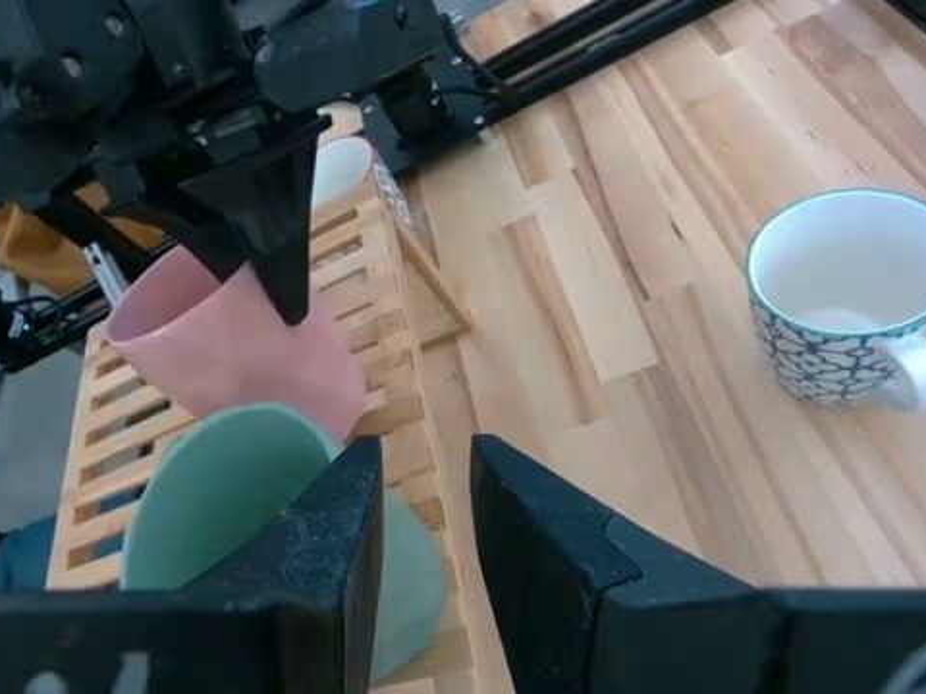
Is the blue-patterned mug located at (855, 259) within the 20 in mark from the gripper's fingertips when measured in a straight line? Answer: yes
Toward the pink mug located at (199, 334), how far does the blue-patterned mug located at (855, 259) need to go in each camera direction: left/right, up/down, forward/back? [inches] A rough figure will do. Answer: left by 13, down by 2, back by 3
